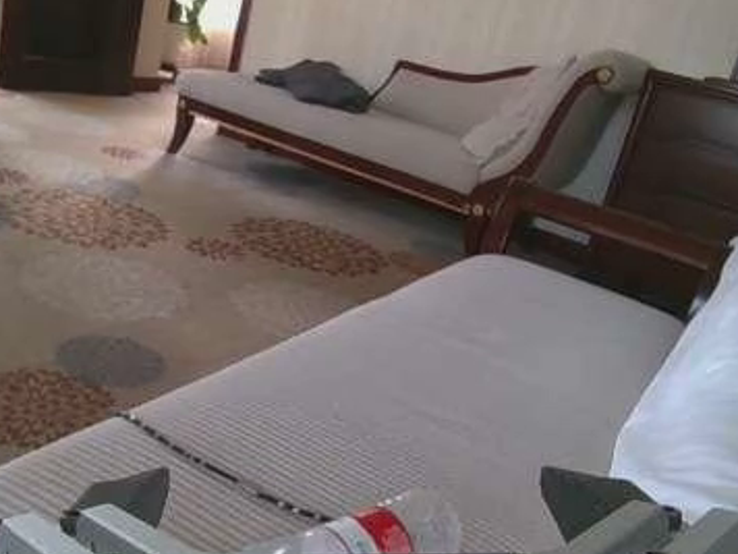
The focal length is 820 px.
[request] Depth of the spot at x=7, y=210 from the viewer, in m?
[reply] 2.48 m
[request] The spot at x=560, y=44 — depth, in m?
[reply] 3.59 m
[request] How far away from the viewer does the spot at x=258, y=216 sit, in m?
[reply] 3.11 m
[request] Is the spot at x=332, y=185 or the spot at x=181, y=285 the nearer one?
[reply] The spot at x=181, y=285
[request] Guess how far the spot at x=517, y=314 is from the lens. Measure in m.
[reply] 1.36 m
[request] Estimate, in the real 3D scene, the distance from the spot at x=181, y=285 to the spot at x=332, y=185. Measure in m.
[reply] 1.70 m
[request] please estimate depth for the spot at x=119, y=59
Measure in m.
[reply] 4.59 m
